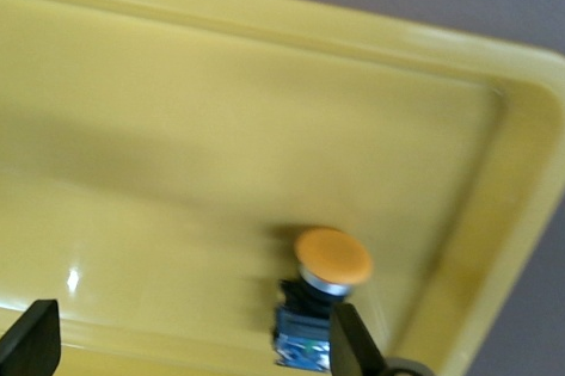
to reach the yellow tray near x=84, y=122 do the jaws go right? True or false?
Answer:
false
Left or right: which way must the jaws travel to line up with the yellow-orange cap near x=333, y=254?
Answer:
right
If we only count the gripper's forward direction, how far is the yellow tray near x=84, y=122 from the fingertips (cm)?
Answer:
8.3
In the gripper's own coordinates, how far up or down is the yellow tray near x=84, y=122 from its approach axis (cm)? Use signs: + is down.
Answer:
-6.3
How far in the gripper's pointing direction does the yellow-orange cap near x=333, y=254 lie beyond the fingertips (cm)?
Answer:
7.5
